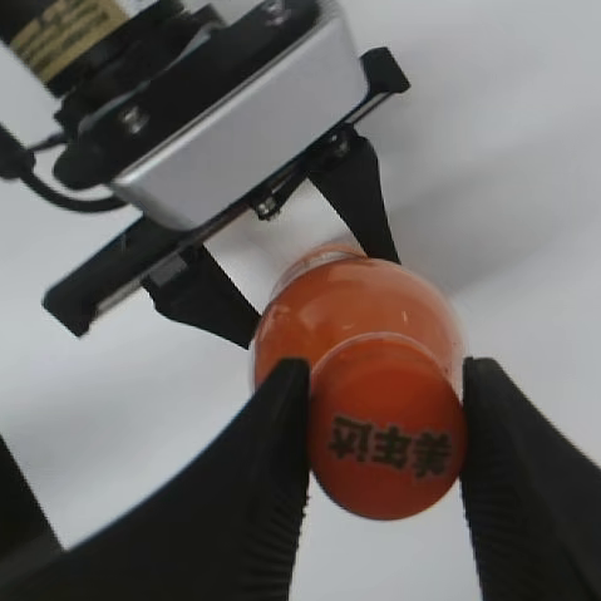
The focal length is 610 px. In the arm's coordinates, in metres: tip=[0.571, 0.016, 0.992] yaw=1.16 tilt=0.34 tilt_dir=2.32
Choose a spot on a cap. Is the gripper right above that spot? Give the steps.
Cap: at (388, 443)
Going straight down, the gripper lands at: (388, 407)
Error right in the picture ≈ -0.003 m
Error up in the picture ≈ 0.000 m
Picture right, in the arm's axes = (cos(yaw), sin(yaw)) = (cos(1.16), sin(1.16)) = (0.399, 0.917)
Picture up, in the arm's axes = (-sin(yaw), cos(yaw)) = (-0.917, 0.399)
Move = error right * picture right + error up * picture up = -0.003 * (0.399, 0.917) + 0.000 * (-0.917, 0.399) = (-0.001, -0.003) m
Goal = tip + move = (0.571, 0.016) + (-0.001, -0.003) = (0.570, 0.013) m
Length of the move = sqrt((-0.001)^2 + (-0.003)^2) = 0.003 m
Lined up (within 0.02 m)? 0.003 < 0.02, so yes
